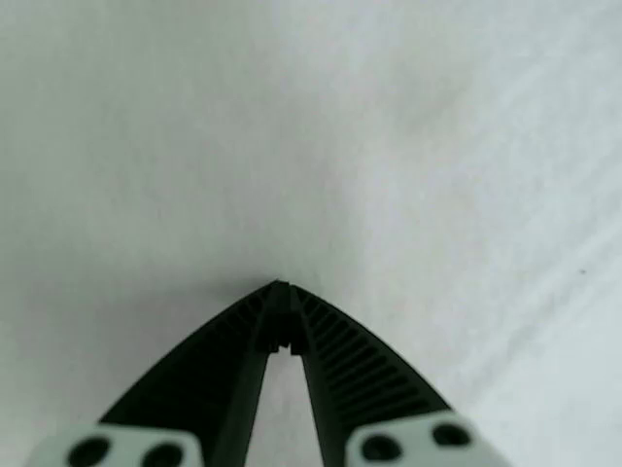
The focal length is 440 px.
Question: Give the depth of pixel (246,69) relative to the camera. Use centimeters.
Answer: 11.0 centimeters.

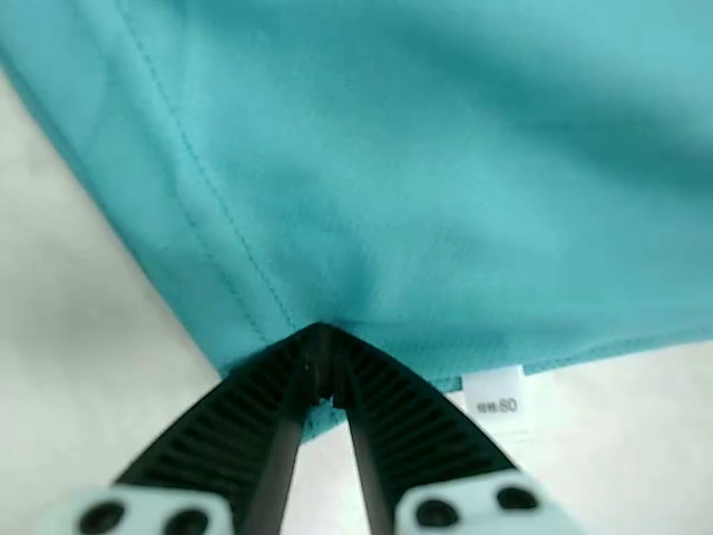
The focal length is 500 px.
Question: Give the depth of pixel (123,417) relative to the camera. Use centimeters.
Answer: 12.6 centimeters.

